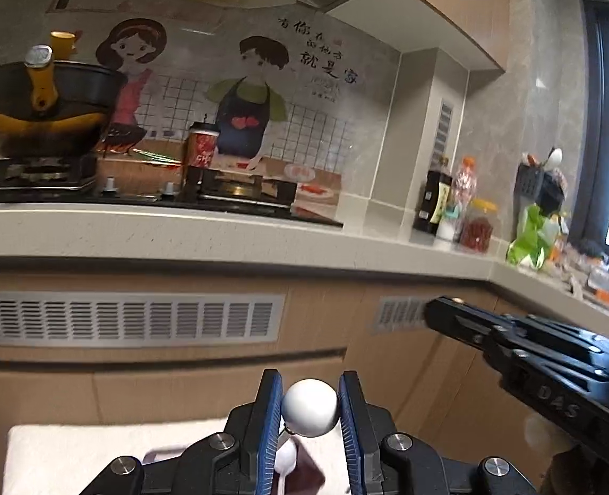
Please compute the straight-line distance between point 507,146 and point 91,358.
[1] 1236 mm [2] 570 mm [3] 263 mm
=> 1
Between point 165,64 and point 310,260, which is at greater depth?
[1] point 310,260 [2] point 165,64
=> 2
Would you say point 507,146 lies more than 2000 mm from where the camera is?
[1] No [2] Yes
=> 1
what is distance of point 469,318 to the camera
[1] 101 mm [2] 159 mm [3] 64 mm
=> 2
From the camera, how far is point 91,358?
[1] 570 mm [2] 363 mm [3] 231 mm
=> 2
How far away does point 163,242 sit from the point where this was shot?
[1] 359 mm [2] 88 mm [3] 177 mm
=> 1
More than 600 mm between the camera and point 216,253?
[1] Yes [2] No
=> 2
